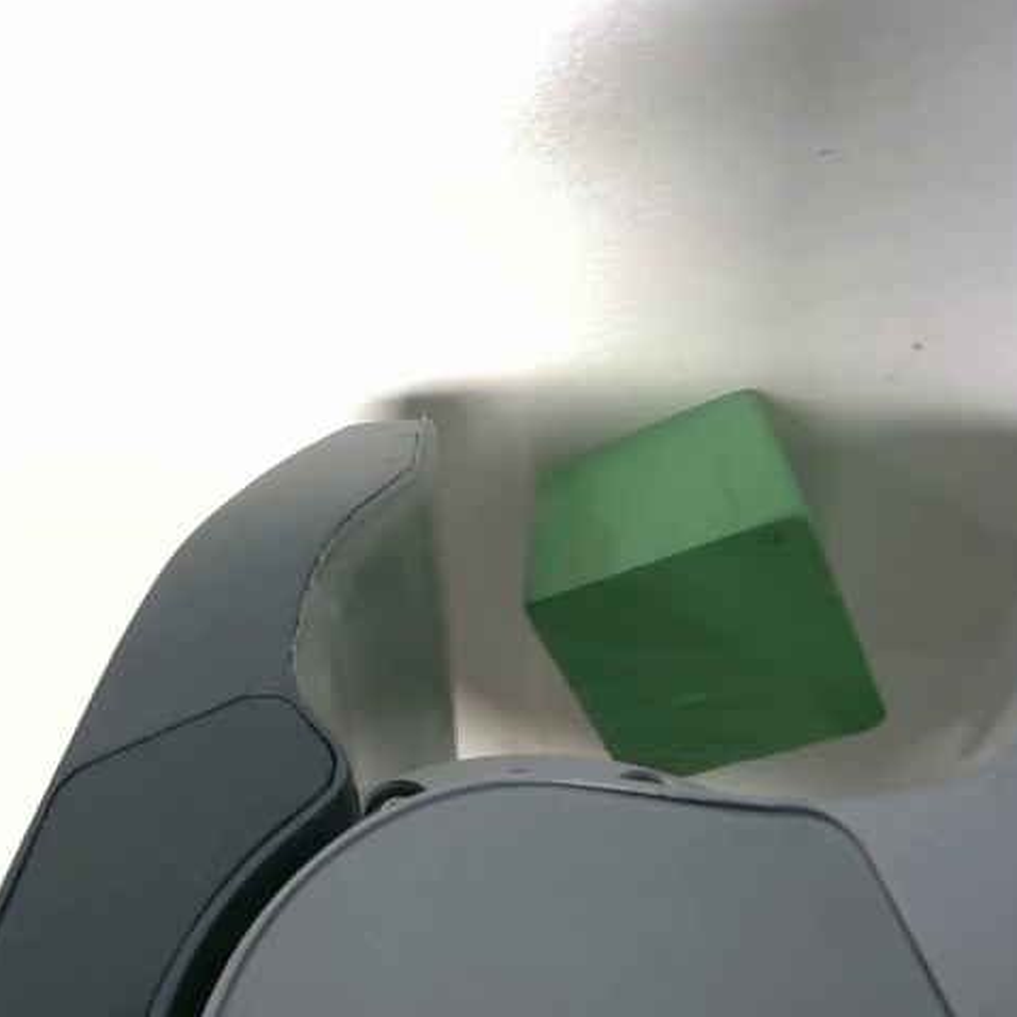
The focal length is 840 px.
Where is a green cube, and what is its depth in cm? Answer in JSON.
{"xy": [685, 606], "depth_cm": 11.1}
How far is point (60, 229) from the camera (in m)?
0.14
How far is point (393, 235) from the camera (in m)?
0.13
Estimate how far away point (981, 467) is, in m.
0.14
